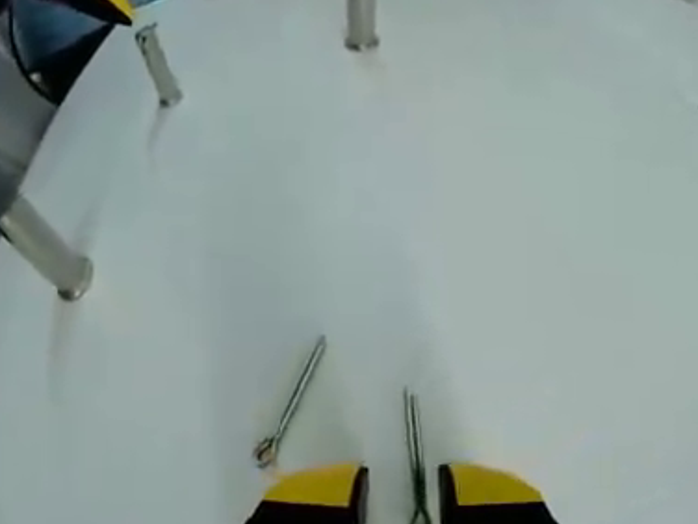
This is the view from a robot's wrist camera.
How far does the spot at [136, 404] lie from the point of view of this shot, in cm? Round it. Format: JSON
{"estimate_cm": 14}
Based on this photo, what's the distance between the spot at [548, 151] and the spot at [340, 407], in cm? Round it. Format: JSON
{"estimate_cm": 17}
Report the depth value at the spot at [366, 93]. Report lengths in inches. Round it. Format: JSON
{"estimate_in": 9}
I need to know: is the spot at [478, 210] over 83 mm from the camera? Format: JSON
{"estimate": true}
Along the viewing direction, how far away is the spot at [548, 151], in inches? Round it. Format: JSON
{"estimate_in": 8}
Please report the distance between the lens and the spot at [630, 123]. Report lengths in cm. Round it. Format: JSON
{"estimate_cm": 21}
